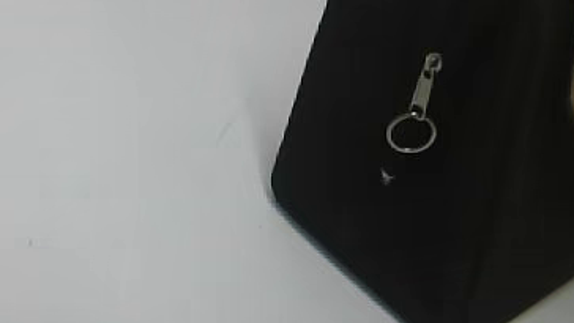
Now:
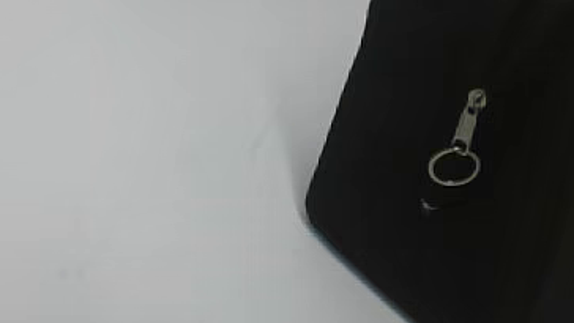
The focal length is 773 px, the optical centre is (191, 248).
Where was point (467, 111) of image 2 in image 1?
[424, 75]
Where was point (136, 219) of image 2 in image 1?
[104, 194]
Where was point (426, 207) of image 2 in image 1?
[385, 176]
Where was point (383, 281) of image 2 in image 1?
[345, 254]
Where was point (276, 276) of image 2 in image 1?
[240, 249]
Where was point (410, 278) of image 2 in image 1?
[370, 248]
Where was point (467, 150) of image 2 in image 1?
[423, 115]
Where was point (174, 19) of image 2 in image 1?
[150, 13]
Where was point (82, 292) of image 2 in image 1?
[48, 260]
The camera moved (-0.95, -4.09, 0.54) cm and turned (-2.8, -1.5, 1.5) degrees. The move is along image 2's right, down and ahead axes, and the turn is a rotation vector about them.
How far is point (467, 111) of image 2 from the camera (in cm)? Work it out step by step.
In image 1: (424, 75)
Lens distortion: small
With the camera's turn undone = (424, 75) rotated by (2.8, 1.5, -1.5) degrees = (444, 27)
Shift in y = 27 - 111 = -84 px
Pixels from centre = 27 - 248 = -221 px
Depth = (focal length · move down - pixels from centre · move ahead) / shift = (773 · (-4.09) - (-221) · 0.54) / (-84) = (-3161.57 - (-119.34)) / (-84) = -3042.23 / (-84) = 36.2 cm
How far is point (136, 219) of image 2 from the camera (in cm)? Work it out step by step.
In image 1: (104, 194)
Lens distortion: small
With the camera's turn undone = (104, 194) rotated by (2.8, 1.5, -1.5) degrees = (122, 158)
Shift in y = 158 - 219 = -61 px
Pixels from centre = 158 - 248 = -90 px
Depth = (focal length · move down - pixels from centre · move ahead) / shift = (773 · (-4.09) - (-90) · 0.54) / (-61) = (-3161.57 - (-48.6)) / (-61) = -3112.97 / (-61) = 51.0 cm
